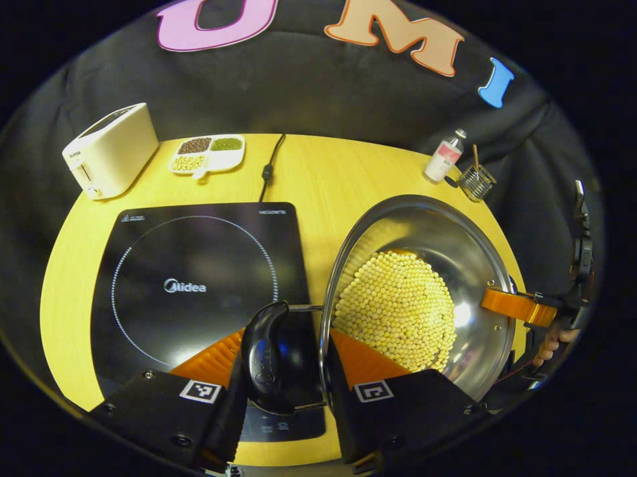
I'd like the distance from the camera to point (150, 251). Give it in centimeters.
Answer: 19.3 cm.
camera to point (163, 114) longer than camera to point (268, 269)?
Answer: Yes.
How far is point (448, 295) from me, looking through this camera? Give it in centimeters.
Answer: 22.4 cm.
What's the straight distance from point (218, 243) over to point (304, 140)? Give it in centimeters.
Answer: 38.1 cm.
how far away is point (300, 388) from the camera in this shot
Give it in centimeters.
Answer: 13.7 cm.
